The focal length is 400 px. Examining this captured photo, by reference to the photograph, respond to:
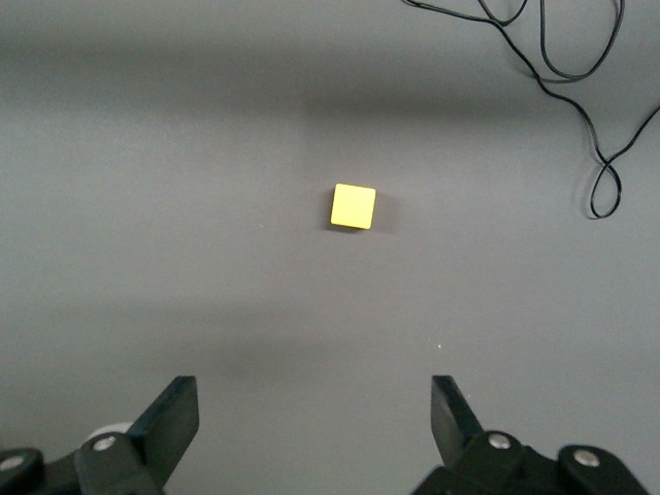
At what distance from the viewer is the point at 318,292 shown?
56.1 cm

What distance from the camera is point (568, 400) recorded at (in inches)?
22.25

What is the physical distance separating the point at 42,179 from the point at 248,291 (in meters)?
0.330

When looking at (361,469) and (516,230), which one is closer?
(516,230)

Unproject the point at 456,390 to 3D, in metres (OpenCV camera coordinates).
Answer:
(0.042, 0.048, 0.136)

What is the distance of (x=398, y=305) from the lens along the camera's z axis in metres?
0.559

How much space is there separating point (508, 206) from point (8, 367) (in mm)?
761

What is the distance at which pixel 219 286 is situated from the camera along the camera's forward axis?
56.5cm

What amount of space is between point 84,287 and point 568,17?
75.7cm

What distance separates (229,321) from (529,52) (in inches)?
21.47

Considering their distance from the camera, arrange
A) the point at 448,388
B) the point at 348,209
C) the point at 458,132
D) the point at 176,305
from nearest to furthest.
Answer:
1. the point at 448,388
2. the point at 348,209
3. the point at 458,132
4. the point at 176,305

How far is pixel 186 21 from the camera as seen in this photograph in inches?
20.78

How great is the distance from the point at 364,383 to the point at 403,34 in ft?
1.575

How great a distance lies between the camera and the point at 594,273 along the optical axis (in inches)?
21.39

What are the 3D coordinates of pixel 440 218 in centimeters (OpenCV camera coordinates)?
(14.7, -4.2, 54.3)

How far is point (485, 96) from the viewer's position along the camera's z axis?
1.721ft

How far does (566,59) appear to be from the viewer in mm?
516

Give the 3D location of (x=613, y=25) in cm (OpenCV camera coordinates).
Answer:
(36.1, -28.9, 51.0)

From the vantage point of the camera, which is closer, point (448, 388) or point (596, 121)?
point (448, 388)

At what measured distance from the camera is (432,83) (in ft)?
1.723

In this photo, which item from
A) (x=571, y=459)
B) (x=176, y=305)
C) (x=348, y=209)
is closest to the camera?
(x=571, y=459)

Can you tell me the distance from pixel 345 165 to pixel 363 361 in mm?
276
